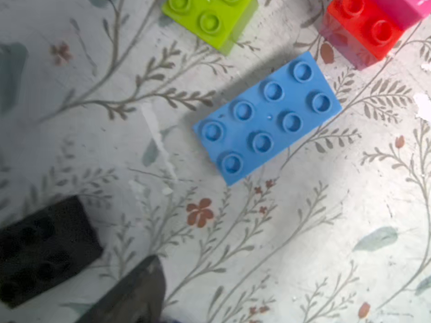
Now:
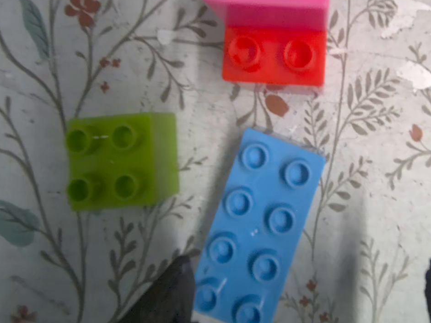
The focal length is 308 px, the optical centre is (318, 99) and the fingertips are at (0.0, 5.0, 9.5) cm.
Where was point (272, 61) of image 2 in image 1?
[363, 22]
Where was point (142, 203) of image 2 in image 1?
[207, 43]
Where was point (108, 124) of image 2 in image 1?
out of view
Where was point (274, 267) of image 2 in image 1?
[268, 147]
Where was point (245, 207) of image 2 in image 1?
[275, 97]
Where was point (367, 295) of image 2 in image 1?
[299, 217]
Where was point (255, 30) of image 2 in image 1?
out of view
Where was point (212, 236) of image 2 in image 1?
[242, 98]
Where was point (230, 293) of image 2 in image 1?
[228, 142]
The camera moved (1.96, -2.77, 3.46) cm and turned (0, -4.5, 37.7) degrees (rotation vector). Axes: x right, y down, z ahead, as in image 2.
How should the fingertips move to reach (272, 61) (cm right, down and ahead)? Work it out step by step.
Same point in image 1: (363, 22)
Lens distortion: small
Corrected for the turn = (363, 22) rotated by (0, 4.5, -37.7) degrees = (329, 2)
Parallax in y = 2 − 61 = -59 px
Pixels from centre = 2 − 99 = -97 px
Depth = (focal length × move down − pixels from centre × move ahead) ÷ parallax = (308 × (-2.77) − (-97) × 3.46) ÷ (-59) = (-853.16 − (-335.62)) ÷ (-59) = -517.54 ÷ (-59) = 8.8 cm
Right of the camera = (x − centre x) × depth ÷ focal length = (272 − 318) × 8.8 ÷ 308 = -1.3 cm
Down from the camera = (y − centre y) × depth ÷ focal length = (61 − 99) × 8.8 ÷ 308 = -1.1 cm
Offset = (right, down, depth) − fingertips = (-1.3, -1.1, 8.8) − (0.0, 5.0, 9.5) = (-1.3, -6.1, -0.7) cm
Is that point where the fingertips would close? no
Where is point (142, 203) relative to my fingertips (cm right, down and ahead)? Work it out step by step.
Same point in image 1: (207, 43)
Lens distortion: small, but non-square pixels can throw off triangulation
Estimated depth ≈ 11.1 cm
Right of the camera ≈ -6.3 cm
Down from the camera ≈ 3.5 cm
Offset = (right, down, depth) − fingertips = (-6.3, 3.5, 11.1) − (0.0, 5.0, 9.5) = (-6.3, -1.5, 1.6) cm
Is that point where the fingertips would close? no
